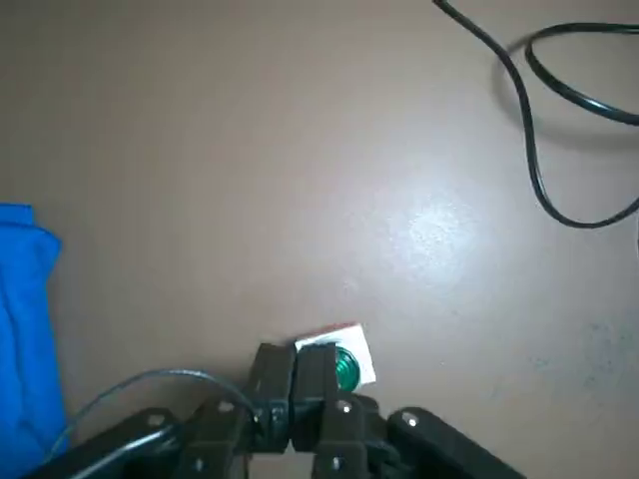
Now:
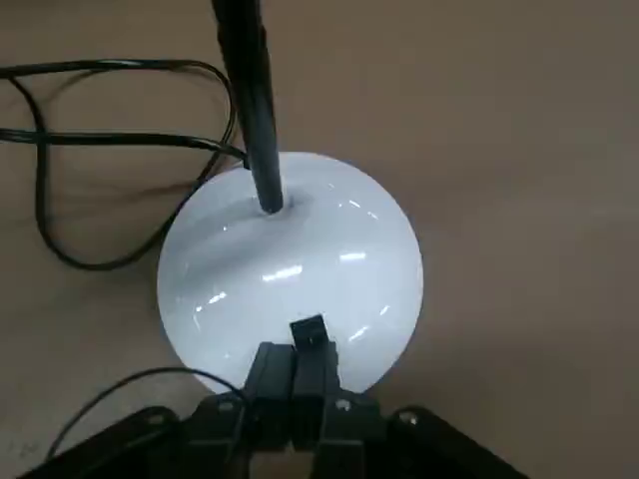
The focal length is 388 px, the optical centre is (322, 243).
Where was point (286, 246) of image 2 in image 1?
out of view
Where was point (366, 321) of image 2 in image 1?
out of view
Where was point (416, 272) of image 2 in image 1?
out of view
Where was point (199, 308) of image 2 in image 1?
out of view
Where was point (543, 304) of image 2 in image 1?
out of view
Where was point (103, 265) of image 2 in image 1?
[589, 224]
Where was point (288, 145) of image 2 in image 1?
out of view
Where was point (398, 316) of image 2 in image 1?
out of view
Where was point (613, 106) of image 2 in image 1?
out of view
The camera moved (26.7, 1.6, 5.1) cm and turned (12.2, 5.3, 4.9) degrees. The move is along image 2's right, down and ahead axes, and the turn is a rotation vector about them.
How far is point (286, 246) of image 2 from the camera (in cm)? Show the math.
Same point in image 1: out of view, so can't triangulate
Depth by eye ≈ 20.2 cm
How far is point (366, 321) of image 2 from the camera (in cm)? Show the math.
Same point in image 1: out of view, so can't triangulate
Depth by eye ≈ 19.5 cm
